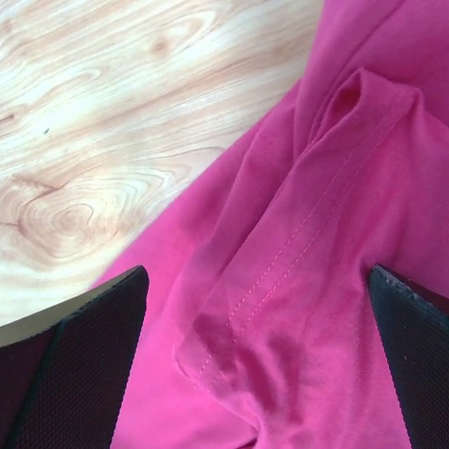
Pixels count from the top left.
[INFO] depth reading for the cloth @ column 413, row 156: 0.133 m
[INFO] lateral correction for the cloth @ column 413, row 156: Right: 0.056 m
